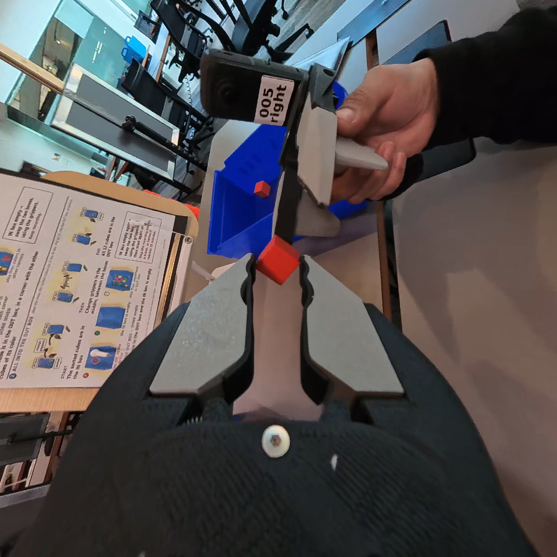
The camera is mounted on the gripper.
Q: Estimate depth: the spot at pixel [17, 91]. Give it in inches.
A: Depth: 192.2 inches.
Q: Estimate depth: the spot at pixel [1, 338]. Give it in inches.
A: Depth: 11.7 inches.
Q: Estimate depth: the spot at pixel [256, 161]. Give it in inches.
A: Depth: 19.4 inches.
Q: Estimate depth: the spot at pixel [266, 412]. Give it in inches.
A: Depth: 15.1 inches.
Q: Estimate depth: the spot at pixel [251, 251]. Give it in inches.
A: Depth: 17.9 inches.
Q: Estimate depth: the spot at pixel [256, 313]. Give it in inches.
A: Depth: 18.2 inches.
